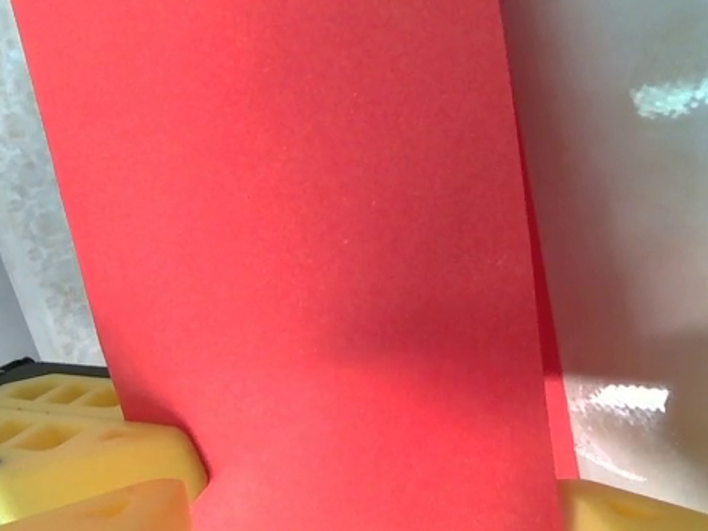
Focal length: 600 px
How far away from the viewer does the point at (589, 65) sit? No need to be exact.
9 centimeters
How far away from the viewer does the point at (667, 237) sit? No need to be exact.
8 centimeters
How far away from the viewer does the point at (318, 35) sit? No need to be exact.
9 centimeters
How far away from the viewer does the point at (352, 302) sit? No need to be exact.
10 centimeters
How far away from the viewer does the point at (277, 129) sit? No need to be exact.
10 centimeters
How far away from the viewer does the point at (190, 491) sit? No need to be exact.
12 centimeters
